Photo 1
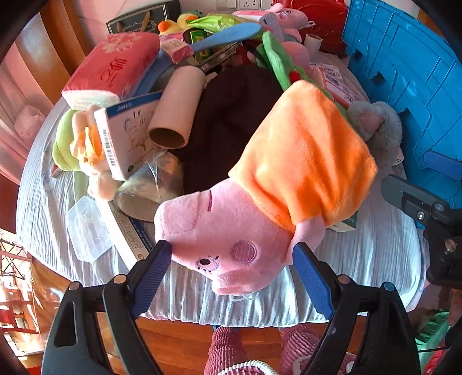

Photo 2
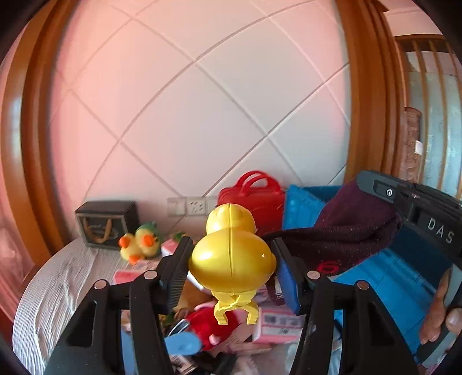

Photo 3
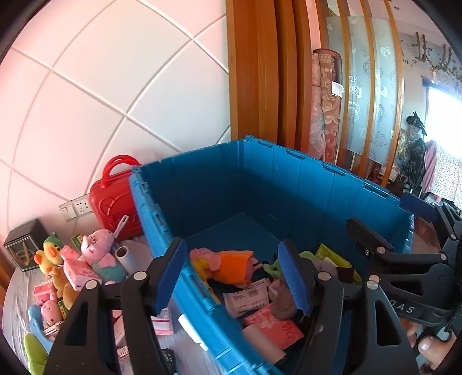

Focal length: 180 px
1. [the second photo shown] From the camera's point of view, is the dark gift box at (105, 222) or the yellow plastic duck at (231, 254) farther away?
the dark gift box
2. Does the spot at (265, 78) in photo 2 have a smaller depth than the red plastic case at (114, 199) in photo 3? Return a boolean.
false
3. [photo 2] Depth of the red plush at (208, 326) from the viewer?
278 millimeters
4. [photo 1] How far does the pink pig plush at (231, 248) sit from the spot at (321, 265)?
61 millimeters
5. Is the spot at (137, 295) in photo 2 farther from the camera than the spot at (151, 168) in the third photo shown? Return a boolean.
false
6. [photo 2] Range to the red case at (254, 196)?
605 millimeters
